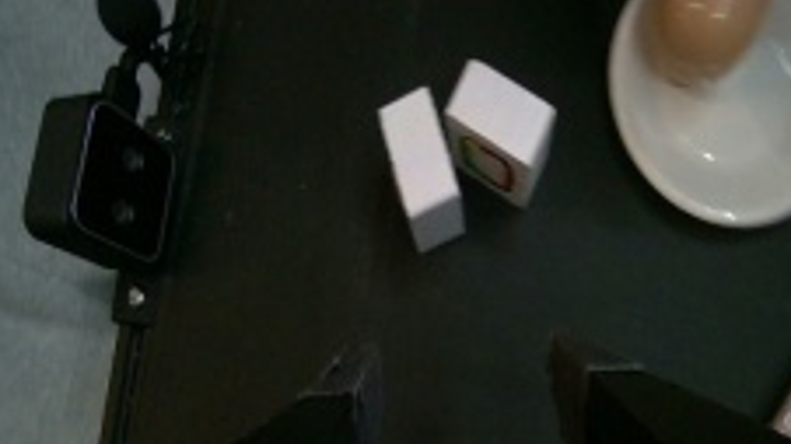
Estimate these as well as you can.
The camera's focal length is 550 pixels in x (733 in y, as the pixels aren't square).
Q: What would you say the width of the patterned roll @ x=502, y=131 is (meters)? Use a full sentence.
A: The breadth of the patterned roll @ x=502, y=131 is about 0.053 meters.
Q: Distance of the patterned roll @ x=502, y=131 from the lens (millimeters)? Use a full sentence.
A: In camera coordinates, the patterned roll @ x=502, y=131 has a depth of 269 millimeters.
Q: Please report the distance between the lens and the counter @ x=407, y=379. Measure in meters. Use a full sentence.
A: The distance between the lens and the counter @ x=407, y=379 is 0.284 meters.
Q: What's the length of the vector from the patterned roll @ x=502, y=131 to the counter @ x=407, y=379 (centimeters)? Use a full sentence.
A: The distance from the patterned roll @ x=502, y=131 to the counter @ x=407, y=379 is 10.5 centimeters.
